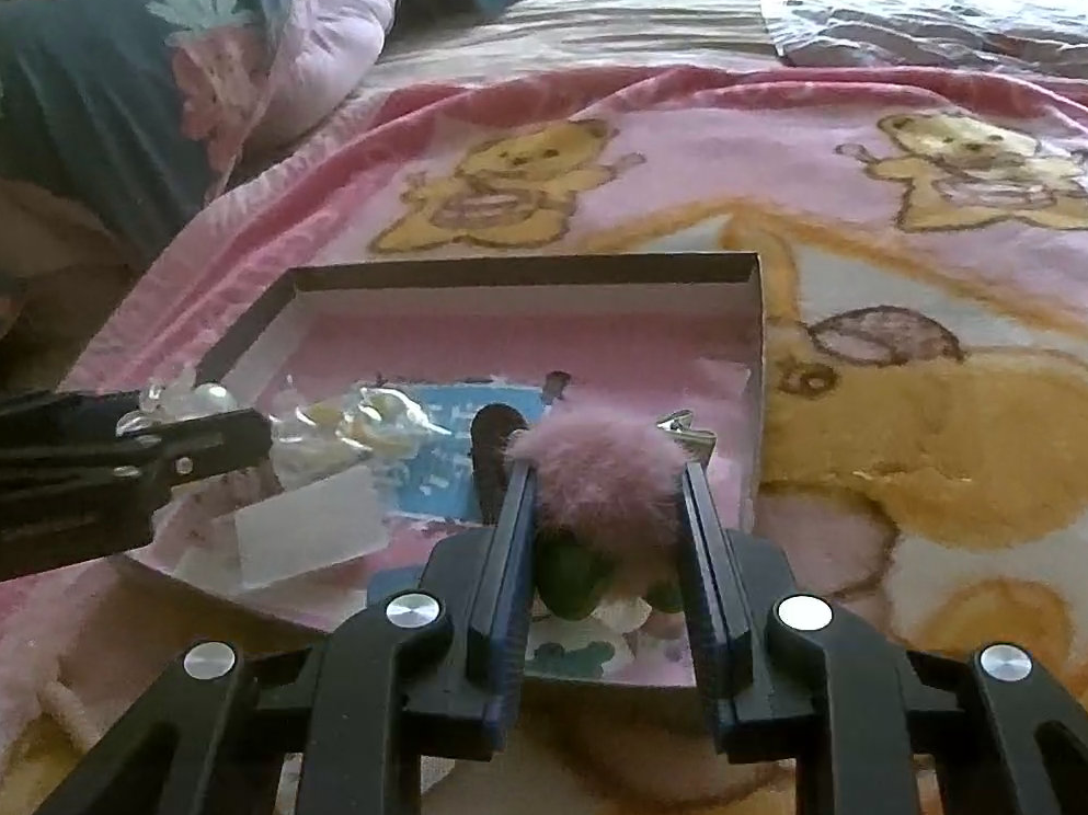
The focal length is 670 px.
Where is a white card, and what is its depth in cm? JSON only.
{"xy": [323, 525], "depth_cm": 25.2}
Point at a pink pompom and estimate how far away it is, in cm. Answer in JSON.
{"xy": [609, 470], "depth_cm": 12.3}
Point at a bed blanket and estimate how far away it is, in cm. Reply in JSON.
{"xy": [1084, 406], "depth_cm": 25.8}
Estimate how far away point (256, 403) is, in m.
0.36
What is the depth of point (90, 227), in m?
0.47
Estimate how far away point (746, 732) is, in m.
0.06
